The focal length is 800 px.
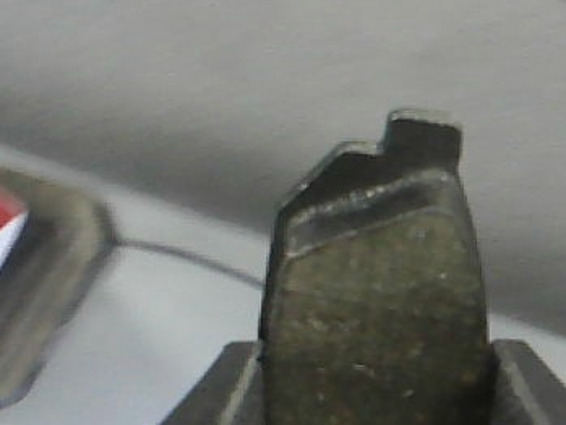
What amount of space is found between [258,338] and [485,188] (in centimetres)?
23.4

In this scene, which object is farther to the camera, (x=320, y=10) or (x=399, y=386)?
(x=320, y=10)

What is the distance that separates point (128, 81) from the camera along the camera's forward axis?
384mm

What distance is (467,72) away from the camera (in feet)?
1.160

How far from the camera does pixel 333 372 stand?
0.113m

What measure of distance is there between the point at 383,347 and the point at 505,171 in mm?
238

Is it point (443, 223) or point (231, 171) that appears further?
point (231, 171)

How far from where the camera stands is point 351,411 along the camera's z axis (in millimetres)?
115

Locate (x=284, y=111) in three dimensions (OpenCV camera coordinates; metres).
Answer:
(0.001, -0.046, 0.362)

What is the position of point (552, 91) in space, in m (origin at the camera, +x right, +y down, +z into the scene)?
(0.119, -0.054, 0.343)

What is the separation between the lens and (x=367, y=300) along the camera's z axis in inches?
4.31

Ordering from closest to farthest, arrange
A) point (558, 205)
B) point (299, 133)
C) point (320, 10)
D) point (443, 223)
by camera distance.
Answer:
point (443, 223) → point (558, 205) → point (299, 133) → point (320, 10)

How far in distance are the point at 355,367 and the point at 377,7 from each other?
293 mm

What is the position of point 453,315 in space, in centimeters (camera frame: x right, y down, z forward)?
(2.3, 1.4, 10.9)

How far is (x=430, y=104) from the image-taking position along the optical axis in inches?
13.81

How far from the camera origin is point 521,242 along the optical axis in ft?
1.069

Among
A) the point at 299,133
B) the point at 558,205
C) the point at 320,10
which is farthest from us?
the point at 320,10

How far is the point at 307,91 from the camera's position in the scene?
363mm

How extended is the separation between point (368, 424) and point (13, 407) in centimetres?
97.9

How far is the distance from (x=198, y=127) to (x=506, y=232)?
146 millimetres

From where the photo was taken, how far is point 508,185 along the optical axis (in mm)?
330

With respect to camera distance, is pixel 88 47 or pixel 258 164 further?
pixel 88 47
